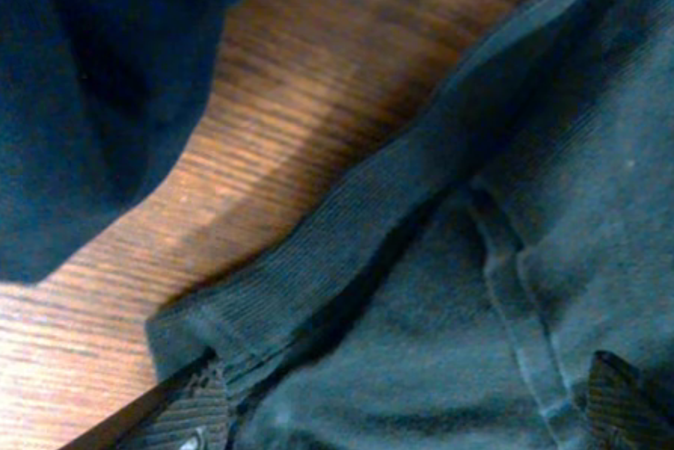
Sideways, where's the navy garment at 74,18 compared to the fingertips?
left: 1.1 in

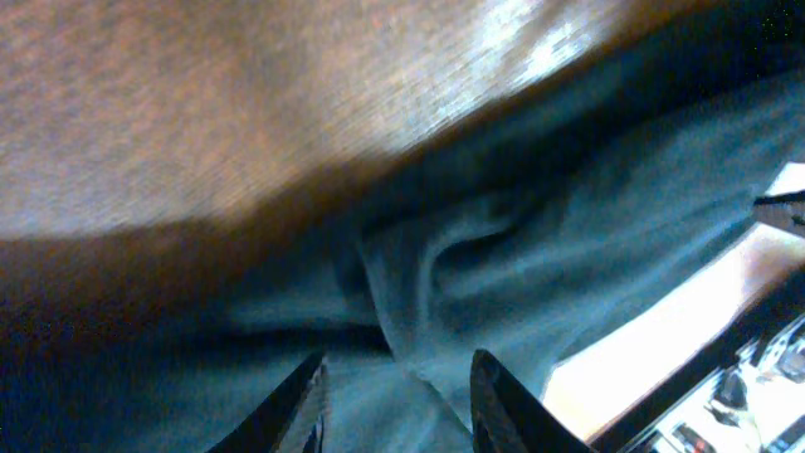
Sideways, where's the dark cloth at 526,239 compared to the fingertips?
right: 1.8 in

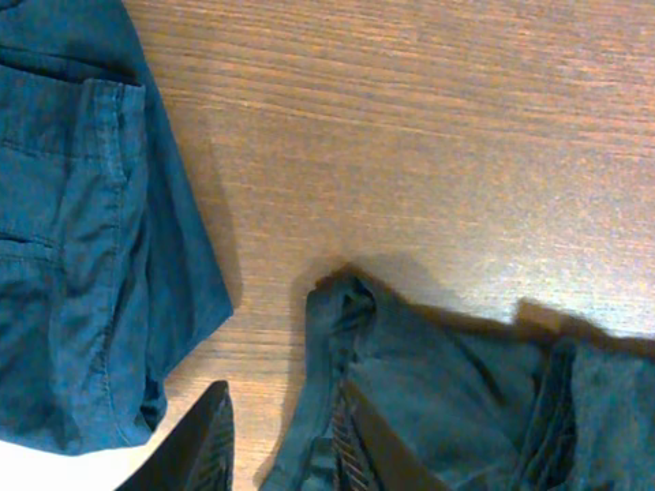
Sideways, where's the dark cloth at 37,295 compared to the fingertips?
left: 5.9 in

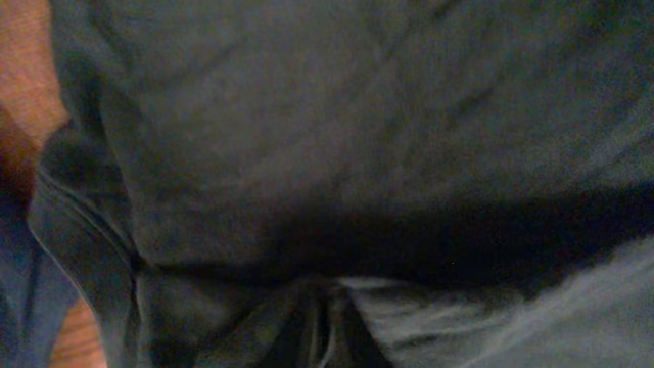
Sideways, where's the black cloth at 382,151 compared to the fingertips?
right: 0.9 in

